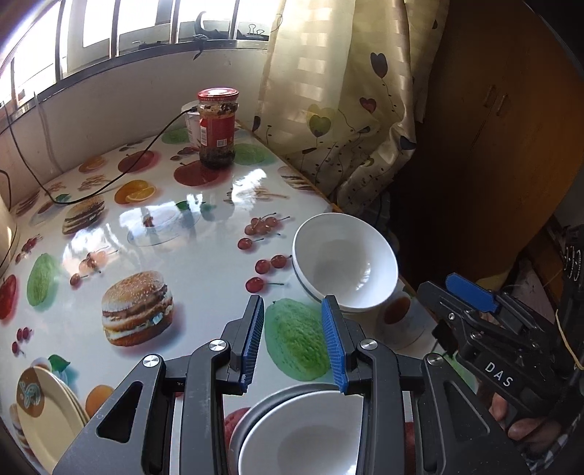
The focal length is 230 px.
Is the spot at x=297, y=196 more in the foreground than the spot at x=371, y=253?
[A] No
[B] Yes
[A]

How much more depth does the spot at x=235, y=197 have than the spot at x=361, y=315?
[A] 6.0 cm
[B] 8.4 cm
[B]

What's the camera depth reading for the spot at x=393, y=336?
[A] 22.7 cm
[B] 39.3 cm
[A]

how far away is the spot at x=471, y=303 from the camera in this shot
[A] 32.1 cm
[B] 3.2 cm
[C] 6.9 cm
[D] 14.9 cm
[D]

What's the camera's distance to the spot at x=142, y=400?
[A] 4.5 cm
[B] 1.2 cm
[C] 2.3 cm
[A]

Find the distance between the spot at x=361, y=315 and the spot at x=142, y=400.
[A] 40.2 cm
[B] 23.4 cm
[B]

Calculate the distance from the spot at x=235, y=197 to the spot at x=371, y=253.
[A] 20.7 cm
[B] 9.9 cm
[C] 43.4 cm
[A]

